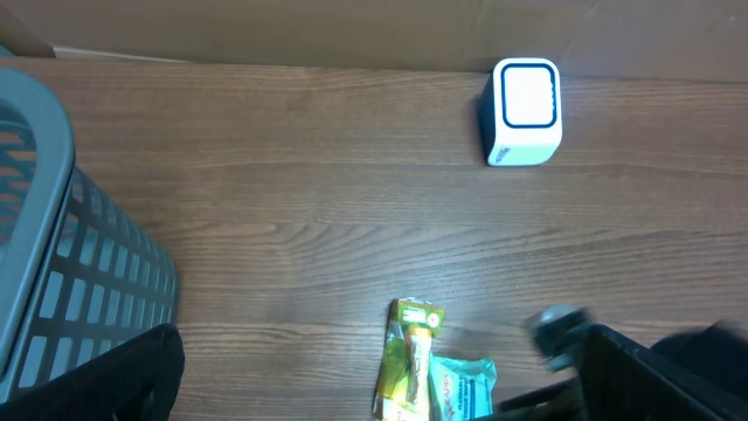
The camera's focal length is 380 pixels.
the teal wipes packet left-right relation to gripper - right
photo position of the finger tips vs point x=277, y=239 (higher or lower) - lower
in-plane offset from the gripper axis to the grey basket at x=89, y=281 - left 198 mm / down 85 mm
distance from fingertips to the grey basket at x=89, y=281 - 257 mm
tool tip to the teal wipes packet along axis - 217 mm
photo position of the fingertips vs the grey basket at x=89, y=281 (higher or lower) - lower
